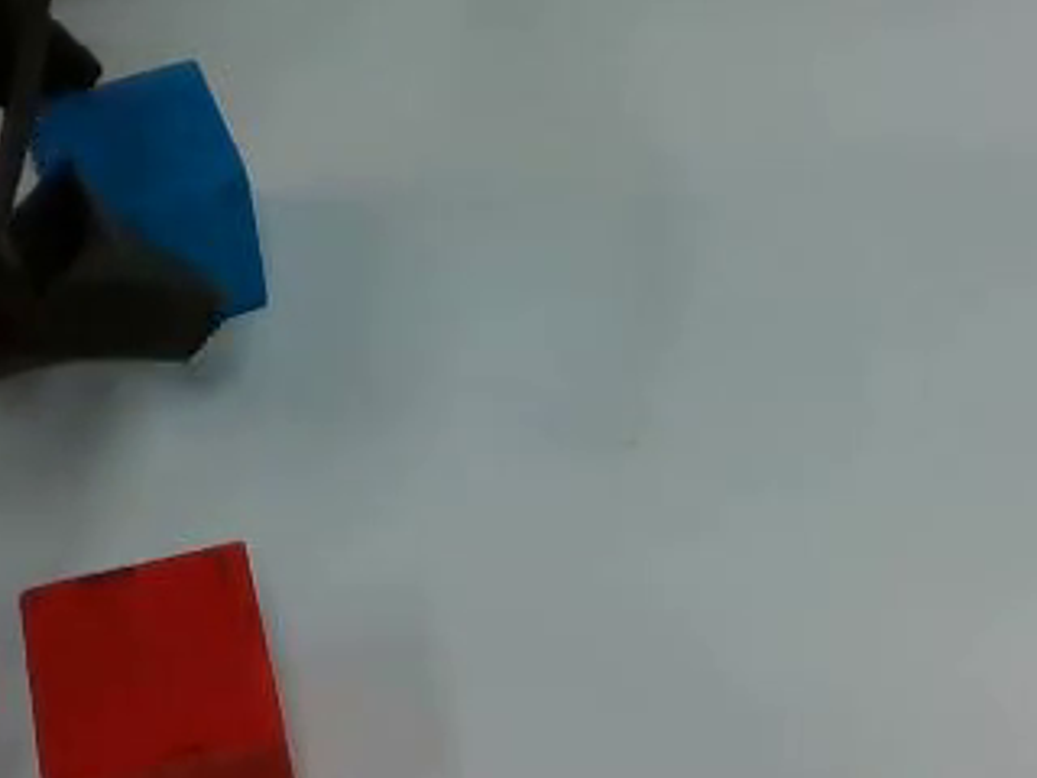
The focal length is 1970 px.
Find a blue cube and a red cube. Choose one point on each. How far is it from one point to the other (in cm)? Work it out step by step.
Blue cube: pixel (160, 186), depth ≈ 48.4 cm
Red cube: pixel (160, 714), depth ≈ 39.0 cm
Offset in the image plane ≈ 11.6 cm
Depth offset = 48.4 - 39.0 = 9.4 cm
Distance = √(offset in the image plane² + depth offset²) = √(11.6² + 9.4²) = 14.9 cm
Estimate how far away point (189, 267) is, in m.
0.459
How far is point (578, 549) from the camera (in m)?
0.472
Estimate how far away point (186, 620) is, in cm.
40.4
